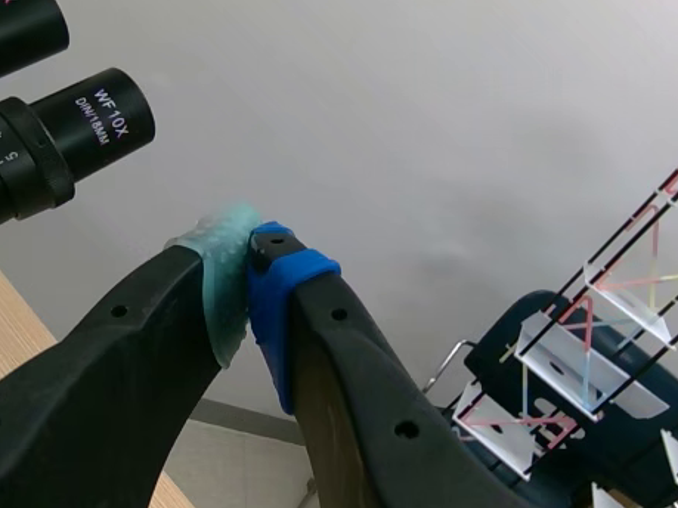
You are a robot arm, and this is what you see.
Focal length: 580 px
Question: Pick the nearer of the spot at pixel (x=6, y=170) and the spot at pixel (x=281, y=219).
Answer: The nearer one is the spot at pixel (x=6, y=170).

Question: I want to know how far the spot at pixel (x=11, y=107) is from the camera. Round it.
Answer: About 16cm.

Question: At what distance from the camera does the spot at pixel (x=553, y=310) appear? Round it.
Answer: It's 103cm away.

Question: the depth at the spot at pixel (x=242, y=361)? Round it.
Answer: 140cm.

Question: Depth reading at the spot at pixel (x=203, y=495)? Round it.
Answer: Close to 138cm.

